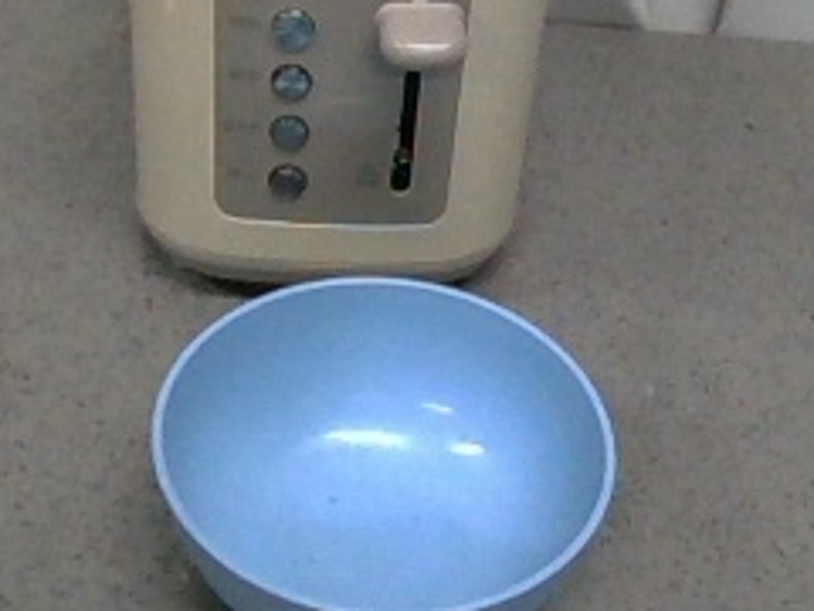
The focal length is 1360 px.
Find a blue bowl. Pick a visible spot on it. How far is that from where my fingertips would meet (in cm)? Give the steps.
Where the fingertips would meet: at (496, 401), depth ≈ 10.2 cm
Blue bowl: at (384, 456), depth ≈ 44.9 cm
Forward = object depth - fingertip depth = 44.9 - 10.2 = 34.7 cm
Right of the fingertips ≈ -0.2 cm
Down from the fingertips ≈ 8.1 cm
Total distance = √(forward² + right² + down²) = √(34.7² + (-0.2)² + 8.1²) = 35.6 cm
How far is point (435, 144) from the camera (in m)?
0.476
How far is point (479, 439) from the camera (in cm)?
44.3
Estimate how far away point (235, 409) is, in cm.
42.7
